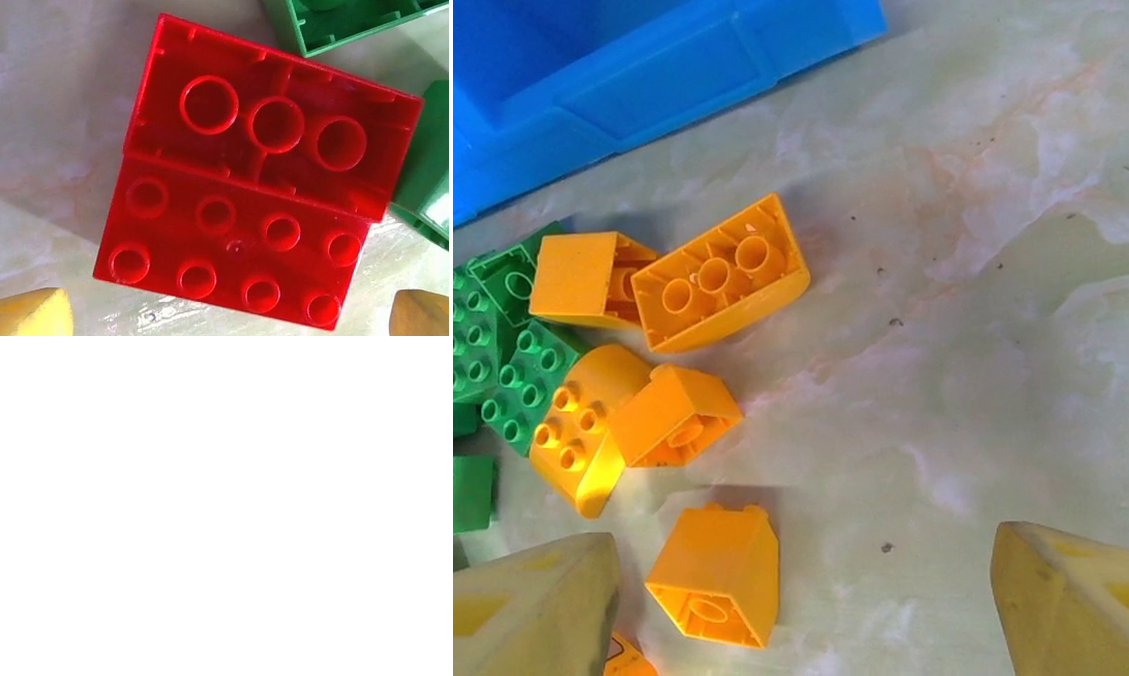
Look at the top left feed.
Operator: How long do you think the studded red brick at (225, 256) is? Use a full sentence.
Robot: Lengthwise, the studded red brick at (225, 256) comes in at around 6.2 centimeters.
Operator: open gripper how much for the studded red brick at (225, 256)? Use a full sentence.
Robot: The studded red brick at (225, 256) measures 3.1 centimeters across.
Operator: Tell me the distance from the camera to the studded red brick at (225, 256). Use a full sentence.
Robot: The studded red brick at (225, 256) has a depth from the camera of 9.9 centimeters.
